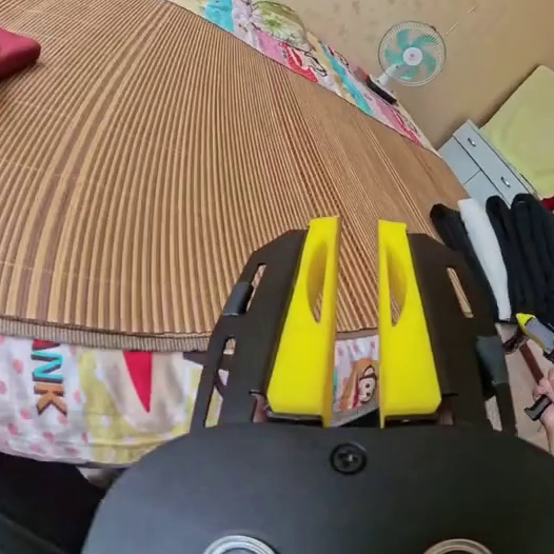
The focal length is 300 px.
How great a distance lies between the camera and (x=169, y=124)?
1.328 ft

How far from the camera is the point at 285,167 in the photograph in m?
0.526

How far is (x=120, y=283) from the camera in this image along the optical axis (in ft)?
0.846

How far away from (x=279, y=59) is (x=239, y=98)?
529 millimetres

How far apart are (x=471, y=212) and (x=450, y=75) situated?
187.5cm

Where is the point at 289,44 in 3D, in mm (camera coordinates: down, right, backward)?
(-1035, -9, -1095)

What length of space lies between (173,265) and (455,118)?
9.387 feet

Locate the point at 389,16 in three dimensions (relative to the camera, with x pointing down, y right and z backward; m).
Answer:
(-1.672, 0.616, -1.330)

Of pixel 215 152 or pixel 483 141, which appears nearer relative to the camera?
pixel 215 152

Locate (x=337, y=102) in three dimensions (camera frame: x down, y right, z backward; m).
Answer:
(-0.629, 0.193, -0.941)

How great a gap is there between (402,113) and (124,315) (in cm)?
191.3

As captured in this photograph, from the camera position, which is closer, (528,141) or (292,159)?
(292,159)

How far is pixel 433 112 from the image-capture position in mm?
2034

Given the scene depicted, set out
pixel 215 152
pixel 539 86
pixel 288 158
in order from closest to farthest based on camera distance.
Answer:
pixel 215 152 < pixel 288 158 < pixel 539 86

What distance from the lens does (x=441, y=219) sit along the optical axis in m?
0.745

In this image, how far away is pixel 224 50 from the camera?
66.8cm

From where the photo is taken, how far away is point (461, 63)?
1612mm

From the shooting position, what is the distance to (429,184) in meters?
0.958

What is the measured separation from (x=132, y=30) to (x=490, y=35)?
2.510 m

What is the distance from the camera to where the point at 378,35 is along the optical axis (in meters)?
1.454

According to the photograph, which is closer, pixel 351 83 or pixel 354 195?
pixel 354 195

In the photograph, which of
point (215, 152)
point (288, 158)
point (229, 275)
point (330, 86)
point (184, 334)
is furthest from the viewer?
point (330, 86)

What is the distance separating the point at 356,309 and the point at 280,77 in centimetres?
76.0
